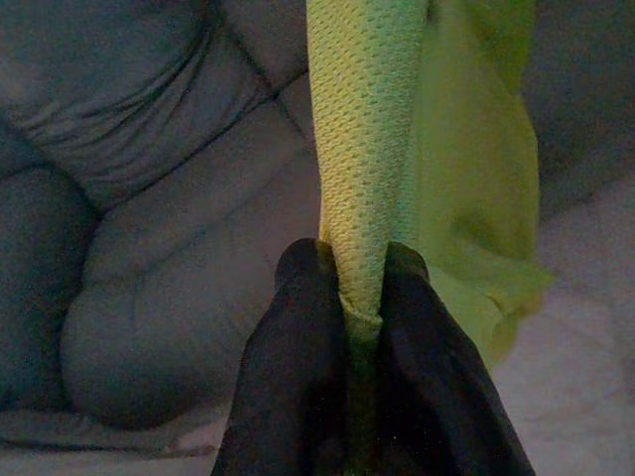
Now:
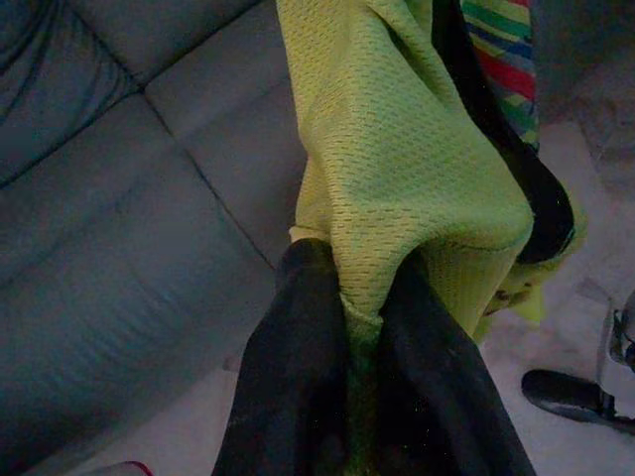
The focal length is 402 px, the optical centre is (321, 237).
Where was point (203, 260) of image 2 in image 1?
hidden
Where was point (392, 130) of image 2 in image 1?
moved
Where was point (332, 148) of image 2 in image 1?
moved
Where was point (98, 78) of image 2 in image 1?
[242, 86]
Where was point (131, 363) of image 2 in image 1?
hidden
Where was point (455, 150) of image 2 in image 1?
moved
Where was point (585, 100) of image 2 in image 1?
out of view
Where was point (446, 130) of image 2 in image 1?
moved
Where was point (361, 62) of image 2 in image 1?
moved
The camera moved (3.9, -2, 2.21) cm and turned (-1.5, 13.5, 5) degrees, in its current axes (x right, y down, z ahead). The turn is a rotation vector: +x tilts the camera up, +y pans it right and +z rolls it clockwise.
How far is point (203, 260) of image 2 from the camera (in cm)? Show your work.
In image 1: hidden, so can't triangulate
Depth ≈ 55.0 cm
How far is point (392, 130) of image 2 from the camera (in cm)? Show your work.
In image 1: it moved, so can't triangulate
Depth ≈ 7.2 cm
